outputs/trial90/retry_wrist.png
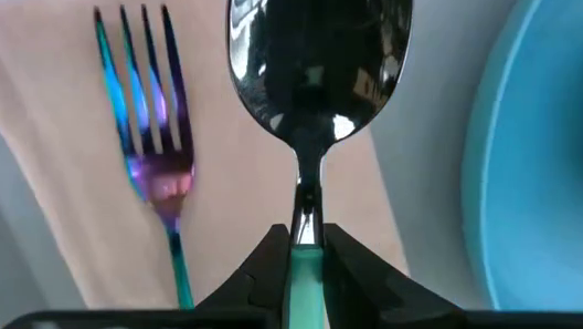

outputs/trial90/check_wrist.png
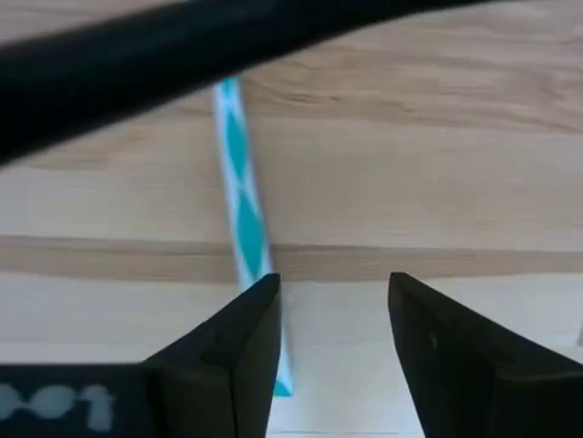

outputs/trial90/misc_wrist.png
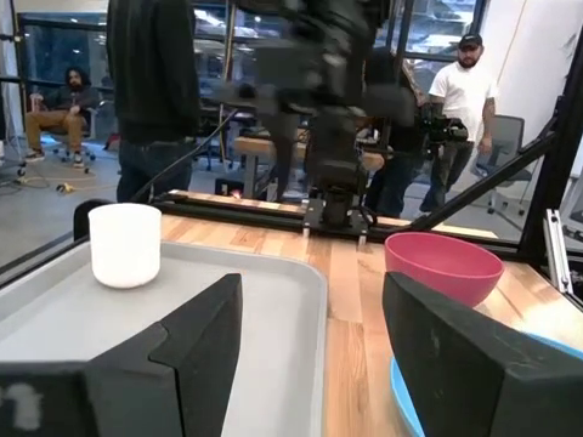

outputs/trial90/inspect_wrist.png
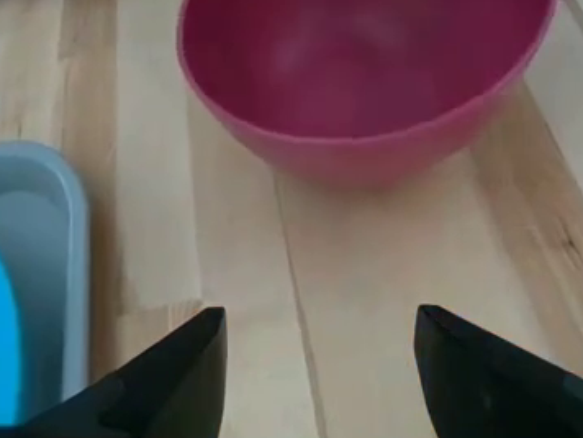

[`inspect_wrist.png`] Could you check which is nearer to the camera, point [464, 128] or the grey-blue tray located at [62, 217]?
point [464, 128]
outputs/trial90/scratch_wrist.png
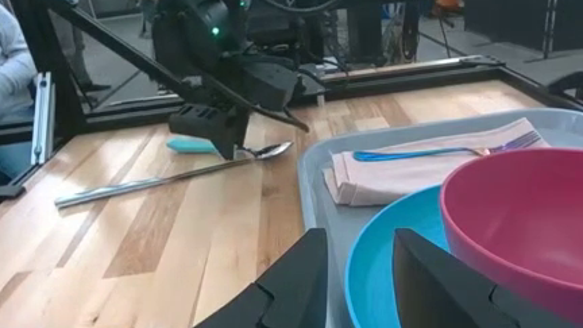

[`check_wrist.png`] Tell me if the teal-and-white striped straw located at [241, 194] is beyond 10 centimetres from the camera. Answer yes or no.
yes
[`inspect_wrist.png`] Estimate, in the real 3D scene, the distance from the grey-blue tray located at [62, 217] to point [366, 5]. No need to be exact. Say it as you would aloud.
twenty centimetres
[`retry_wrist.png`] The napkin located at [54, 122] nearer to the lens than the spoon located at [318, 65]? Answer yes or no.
no
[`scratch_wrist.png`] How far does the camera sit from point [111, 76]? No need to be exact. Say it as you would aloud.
eighty-one centimetres
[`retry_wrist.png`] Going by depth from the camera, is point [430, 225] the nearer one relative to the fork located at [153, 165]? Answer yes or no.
no
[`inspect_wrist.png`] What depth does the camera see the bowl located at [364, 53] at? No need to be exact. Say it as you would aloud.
twenty-nine centimetres
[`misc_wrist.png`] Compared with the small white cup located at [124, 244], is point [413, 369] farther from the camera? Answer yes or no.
no
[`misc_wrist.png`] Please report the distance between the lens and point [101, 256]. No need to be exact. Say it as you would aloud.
forty-eight centimetres
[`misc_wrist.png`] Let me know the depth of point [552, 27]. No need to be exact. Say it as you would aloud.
three hundred sixty centimetres
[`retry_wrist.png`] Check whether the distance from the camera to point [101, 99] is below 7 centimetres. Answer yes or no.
no
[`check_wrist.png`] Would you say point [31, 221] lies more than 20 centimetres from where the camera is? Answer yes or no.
no
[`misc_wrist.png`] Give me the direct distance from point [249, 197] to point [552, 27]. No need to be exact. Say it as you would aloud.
three hundred thirty-two centimetres
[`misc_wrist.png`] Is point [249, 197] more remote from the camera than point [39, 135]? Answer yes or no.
no
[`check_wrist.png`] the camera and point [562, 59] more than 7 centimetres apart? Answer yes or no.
yes
